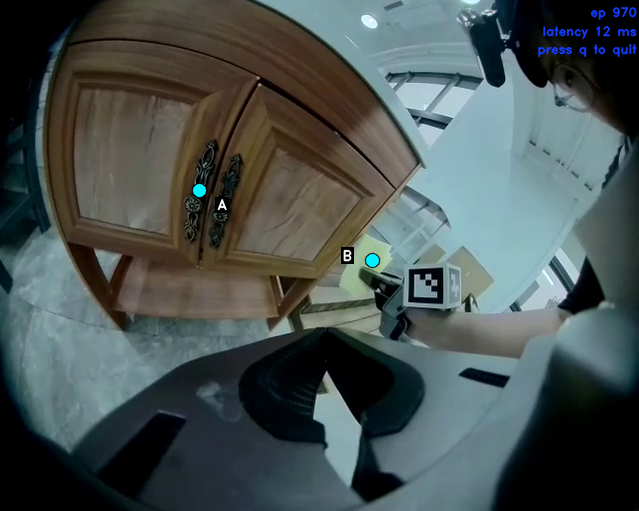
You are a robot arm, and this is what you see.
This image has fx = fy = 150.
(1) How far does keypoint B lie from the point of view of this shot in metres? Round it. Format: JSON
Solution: {"value_m": 0.32}
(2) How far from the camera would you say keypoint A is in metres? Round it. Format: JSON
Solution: {"value_m": 0.14}
